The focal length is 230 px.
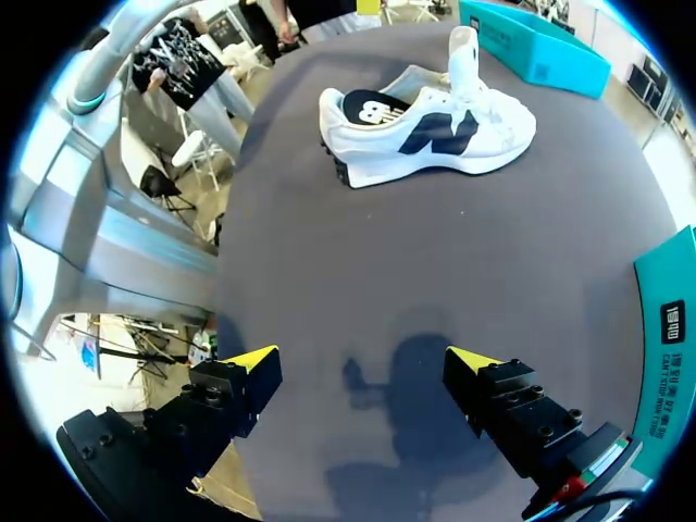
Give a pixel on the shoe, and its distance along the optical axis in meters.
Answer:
(435, 124), 0.197 meters

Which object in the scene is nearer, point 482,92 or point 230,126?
point 482,92

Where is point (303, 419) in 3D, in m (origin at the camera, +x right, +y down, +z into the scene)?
(-0.071, 0.182, 0.224)

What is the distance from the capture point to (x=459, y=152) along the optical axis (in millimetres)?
226

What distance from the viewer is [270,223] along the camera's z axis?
309mm

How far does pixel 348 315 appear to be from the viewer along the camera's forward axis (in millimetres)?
245

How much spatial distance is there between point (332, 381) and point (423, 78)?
0.356 m

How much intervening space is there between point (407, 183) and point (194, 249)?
0.609 meters

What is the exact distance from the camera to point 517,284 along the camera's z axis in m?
0.205

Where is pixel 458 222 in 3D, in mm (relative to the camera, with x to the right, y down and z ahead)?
(107, -51, 240)

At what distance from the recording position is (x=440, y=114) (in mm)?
187

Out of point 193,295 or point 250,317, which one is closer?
point 250,317

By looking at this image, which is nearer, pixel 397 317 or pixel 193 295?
pixel 397 317

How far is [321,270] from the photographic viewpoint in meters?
0.268

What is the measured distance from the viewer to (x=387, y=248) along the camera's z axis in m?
0.253

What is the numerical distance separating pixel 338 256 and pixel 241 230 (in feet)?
0.586

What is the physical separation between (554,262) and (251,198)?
1.453 ft

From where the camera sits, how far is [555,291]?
7.44 inches
